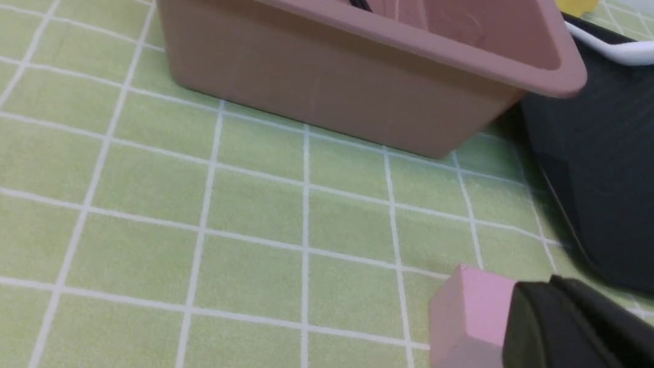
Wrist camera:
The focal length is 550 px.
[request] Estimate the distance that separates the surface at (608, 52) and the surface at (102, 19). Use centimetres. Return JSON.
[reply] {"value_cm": 41.7}
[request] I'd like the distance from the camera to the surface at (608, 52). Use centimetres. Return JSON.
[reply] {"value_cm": 49.3}
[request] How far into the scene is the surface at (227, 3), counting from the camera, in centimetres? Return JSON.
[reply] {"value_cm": 23.9}
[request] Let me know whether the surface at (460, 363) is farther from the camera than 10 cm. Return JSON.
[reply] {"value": true}
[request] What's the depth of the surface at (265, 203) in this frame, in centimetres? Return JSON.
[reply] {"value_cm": 26.8}
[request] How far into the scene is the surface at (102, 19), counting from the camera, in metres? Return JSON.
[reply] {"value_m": 0.313}
